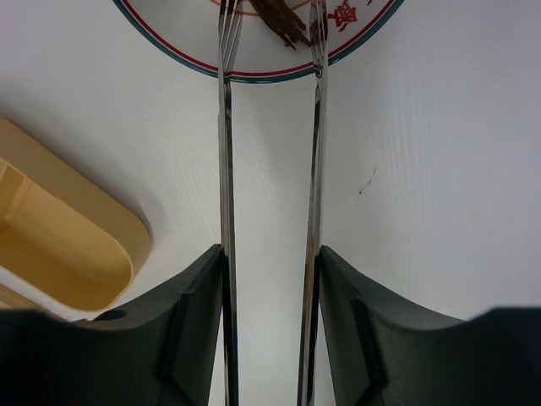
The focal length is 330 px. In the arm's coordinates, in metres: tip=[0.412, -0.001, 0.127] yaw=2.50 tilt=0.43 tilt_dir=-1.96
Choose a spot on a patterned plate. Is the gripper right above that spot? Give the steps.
Patterned plate: pixel (181, 27)
Where the gripper would land: (288, 165)
Gap right in the image ≈ -0.068 m
Gap up in the image ≈ 0.094 m
Image right, in the arm's axes = (cos(yaw), sin(yaw)) = (cos(2.50), sin(2.50)) = (-0.801, 0.598)
Image up, in the arm's axes = (-sin(yaw), cos(yaw)) = (-0.598, -0.801)
Move = gap right · image right + gap up · image up = -0.068 · (-0.801, 0.598) + 0.094 · (-0.598, -0.801) = (-0.002, -0.116) m
New position = tip + move = (0.412, -0.001) + (-0.002, -0.116) = (0.410, -0.117) m
Length of the move = √((-0.002)² + (-0.116)²) = 0.116 m
Lined up (within 0.02 m)? 0.116 ≥ 0.02, so no
